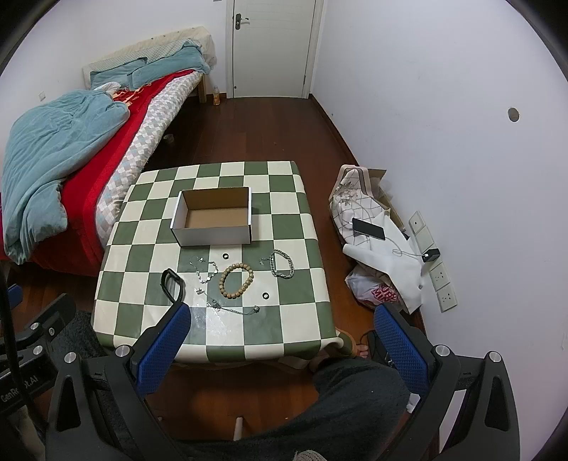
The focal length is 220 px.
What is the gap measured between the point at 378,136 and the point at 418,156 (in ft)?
1.207

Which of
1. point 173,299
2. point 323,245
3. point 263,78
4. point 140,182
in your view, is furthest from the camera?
point 263,78

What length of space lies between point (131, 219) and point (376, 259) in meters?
0.827

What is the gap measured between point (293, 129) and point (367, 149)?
0.746 meters

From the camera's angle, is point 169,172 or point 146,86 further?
point 146,86

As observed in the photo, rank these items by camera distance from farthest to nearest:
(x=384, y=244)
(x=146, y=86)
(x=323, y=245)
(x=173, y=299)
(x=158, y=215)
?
1. (x=146, y=86)
2. (x=323, y=245)
3. (x=384, y=244)
4. (x=158, y=215)
5. (x=173, y=299)

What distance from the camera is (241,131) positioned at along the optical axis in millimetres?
1624

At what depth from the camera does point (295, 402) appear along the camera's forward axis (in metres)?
0.662

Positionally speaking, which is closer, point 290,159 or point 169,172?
point 169,172

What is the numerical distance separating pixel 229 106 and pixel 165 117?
121.7 cm

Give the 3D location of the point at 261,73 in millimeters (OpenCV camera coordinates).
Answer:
(-234, -1820, 1855)

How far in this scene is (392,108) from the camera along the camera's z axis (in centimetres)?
87.7

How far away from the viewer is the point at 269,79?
193.6 cm

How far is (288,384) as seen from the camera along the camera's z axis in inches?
27.61

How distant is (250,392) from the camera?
0.671 metres

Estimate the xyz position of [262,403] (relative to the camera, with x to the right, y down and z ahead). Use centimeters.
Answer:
(-7.7, 60.7, 65.0)

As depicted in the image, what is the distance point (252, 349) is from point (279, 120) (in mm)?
1926

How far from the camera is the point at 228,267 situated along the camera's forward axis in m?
0.478

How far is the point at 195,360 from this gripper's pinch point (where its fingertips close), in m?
0.365

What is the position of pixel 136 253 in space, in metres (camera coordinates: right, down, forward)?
(-0.374, 0.031, 0.472)

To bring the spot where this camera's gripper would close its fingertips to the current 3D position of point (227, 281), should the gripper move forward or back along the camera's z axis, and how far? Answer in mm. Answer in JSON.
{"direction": "forward", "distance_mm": 332}

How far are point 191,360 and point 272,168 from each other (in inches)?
23.13

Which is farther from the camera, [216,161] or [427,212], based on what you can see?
[216,161]

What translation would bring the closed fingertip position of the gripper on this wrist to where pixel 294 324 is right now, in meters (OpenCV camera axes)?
(0.024, 0.133, 0.292)

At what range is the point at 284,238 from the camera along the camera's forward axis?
53.5cm

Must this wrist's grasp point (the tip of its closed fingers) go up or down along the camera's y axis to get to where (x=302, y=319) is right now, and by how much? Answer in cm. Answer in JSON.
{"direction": "down", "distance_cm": 12.5}

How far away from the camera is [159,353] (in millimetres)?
70
